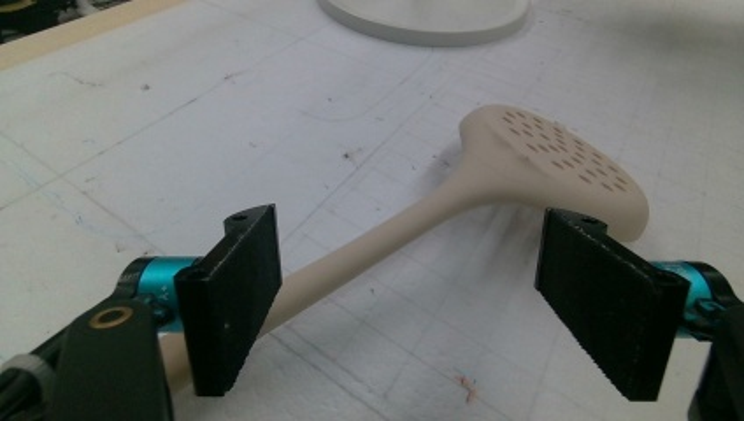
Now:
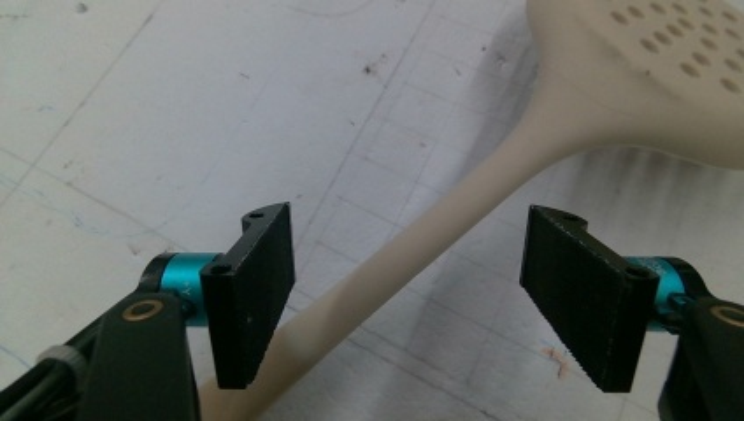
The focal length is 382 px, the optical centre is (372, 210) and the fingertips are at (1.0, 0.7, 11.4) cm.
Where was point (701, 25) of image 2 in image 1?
[573, 152]
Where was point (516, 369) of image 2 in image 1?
[430, 390]
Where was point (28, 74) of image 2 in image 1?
[86, 118]
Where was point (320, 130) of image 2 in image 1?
[300, 188]
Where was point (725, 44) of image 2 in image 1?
[589, 164]
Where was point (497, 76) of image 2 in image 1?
[442, 174]
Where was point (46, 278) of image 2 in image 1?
[30, 258]
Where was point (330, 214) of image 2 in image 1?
[294, 246]
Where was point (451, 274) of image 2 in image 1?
[384, 304]
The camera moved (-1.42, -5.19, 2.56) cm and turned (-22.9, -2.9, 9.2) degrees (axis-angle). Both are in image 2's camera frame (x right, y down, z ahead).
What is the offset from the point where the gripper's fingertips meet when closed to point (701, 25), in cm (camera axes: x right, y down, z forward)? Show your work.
In image 1: (573, 152)
Lens distortion: small
Corrected for the turn = (573, 152) rotated by (22.9, 2.9, -9.2) degrees = (610, -72)
Shift in y = -72 - 25 = -97 px
Pixels from centre = -72 - 210 = -282 px
Depth = (focal length * move down - pixels from centre * move ahead) / shift = (382 * (-5.19) - (-282) * 2.56) / (-97) = (-1982.58 - (-721.92)) / (-97) = -1260.66 / (-97) = 13.0 cm
Right of the camera = (x - centre x) * depth / focal length = (701 - 372) * 13.0 / 382 = 11.2 cm
Down from the camera = (y - centre y) * depth / focal length = (25 - 210) * 13.0 / 382 = -6.3 cm
Offset = (right, down, depth) - fingertips = (11.2, -6.3, 13.0) - (1.0, 0.7, 11.4) = (10.2, -7.0, 1.6) cm
Would closing now pinch that exact spot? no
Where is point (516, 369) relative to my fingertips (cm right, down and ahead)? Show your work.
In image 1: (430, 390)
Lens distortion: small
Corrected for the turn = (430, 390) rotated by (22.9, 2.9, -9.2) degrees = (458, 215)
Shift in y = 215 - 369 = -154 px
Pixels from centre = 215 - 210 = 5 px
Depth = (focal length * move down - pixels from centre * move ahead) / shift = (382 * (-5.19) - 5 * 2.56) / (-154) = (-1982.58 - 12.8) / (-154) = -1995.38 / (-154) = 13.0 cm
Right of the camera = (x - centre x) * depth / focal length = (516 - 372) * 13.0 / 382 = 4.9 cm
Down from the camera = (y - centre y) * depth / focal length = (369 - 210) * 13.0 / 382 = 5.4 cm
Offset = (right, down, depth) - fingertips = (4.9, 5.4, 13.0) - (1.0, 0.7, 11.4) = (3.9, 4.7, 1.6) cm
Would closing now pinch that exact spot? no
